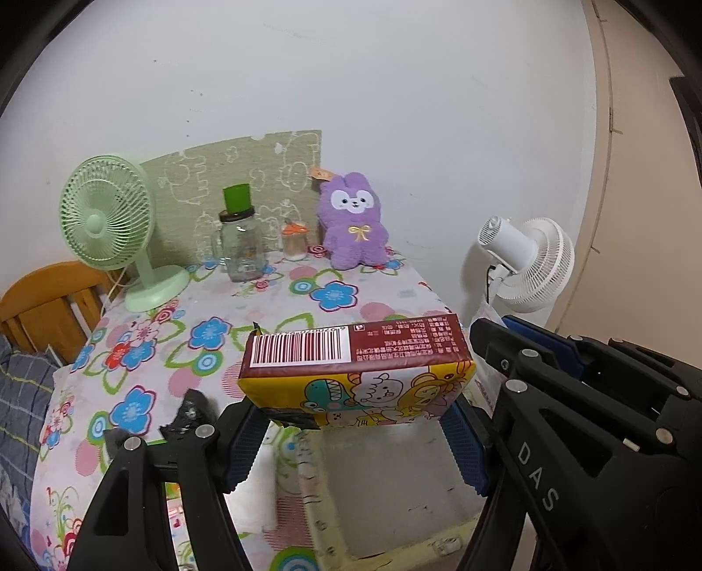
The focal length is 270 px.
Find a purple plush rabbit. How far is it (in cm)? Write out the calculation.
Position in the image: (354, 222)
Edges: (323, 227), (381, 217)
Size in the image = √((381 − 323)² + (227 − 217)²) = 59 px
Physical size ≈ 12.3 cm
Depth = focal length × physical size ÷ size in the image = 270 × 12.3 ÷ 59 = 56.3 cm
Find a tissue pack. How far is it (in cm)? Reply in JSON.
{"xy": [358, 371], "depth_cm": 7.3}
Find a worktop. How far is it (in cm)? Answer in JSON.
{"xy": [272, 308], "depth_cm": 43.6}
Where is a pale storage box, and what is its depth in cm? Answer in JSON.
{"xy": [382, 492], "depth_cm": 19.7}
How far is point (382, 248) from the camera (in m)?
0.55
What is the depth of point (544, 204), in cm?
74.8
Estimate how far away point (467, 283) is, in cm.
85.6
